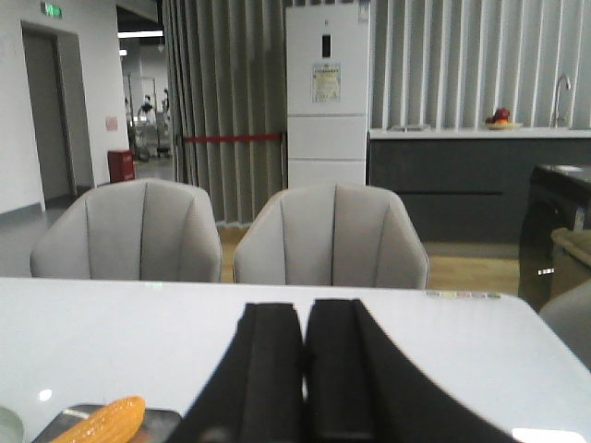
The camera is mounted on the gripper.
Tell me the distance from the viewpoint to the spot at pixel x=157, y=197.
A: 85.7 cm B: 127.2 cm C: 57.8 cm
Answer: B
Tell me the distance from the viewpoint to the spot at pixel x=307, y=383.
A: 4.6 cm B: 8.7 cm C: 16.6 cm D: 2.4 cm
Answer: B
Tell me the distance from the viewpoint to the spot at pixel x=482, y=368.
A: 134.5 cm B: 63.9 cm C: 30.4 cm D: 14.4 cm
Answer: B
Tell me the distance from the viewpoint to the spot at pixel x=503, y=425.
A: 106.5 cm B: 52.8 cm
Answer: B
Tell me the distance from the viewpoint to the spot at pixel x=130, y=282.
A: 96.6 cm B: 54.5 cm C: 30.8 cm
Answer: A
Tell me the distance from the viewpoint to the spot at pixel x=312, y=353.
A: 4.7 cm B: 9.5 cm
Answer: B
From the camera, how far is the spot at pixel x=319, y=190?
A: 241.9 cm B: 124.9 cm C: 468.6 cm
Answer: B
Could you work out the distance between the spot at pixel x=307, y=383 and the spot at pixel x=157, y=197?
A: 192.8 cm B: 124.6 cm C: 52.1 cm D: 80.6 cm
Answer: B
